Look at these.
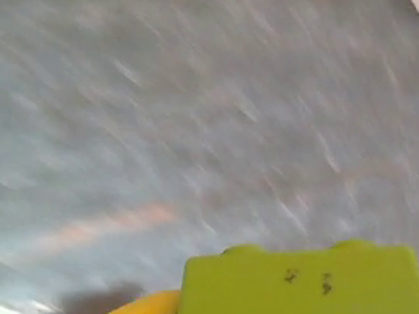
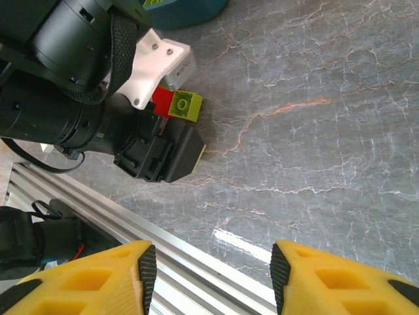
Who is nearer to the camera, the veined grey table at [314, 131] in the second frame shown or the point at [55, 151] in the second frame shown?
The veined grey table at [314, 131] in the second frame shown.

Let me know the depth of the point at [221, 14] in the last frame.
31.6 centimeters.

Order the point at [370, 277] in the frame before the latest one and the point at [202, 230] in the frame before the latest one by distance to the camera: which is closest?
The point at [370, 277] in the frame before the latest one.

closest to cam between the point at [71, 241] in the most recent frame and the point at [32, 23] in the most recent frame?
The point at [32, 23] in the most recent frame.

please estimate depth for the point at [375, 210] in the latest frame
21.1 centimeters.

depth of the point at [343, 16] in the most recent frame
23.9 centimeters.

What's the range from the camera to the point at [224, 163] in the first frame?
26.6 centimeters.

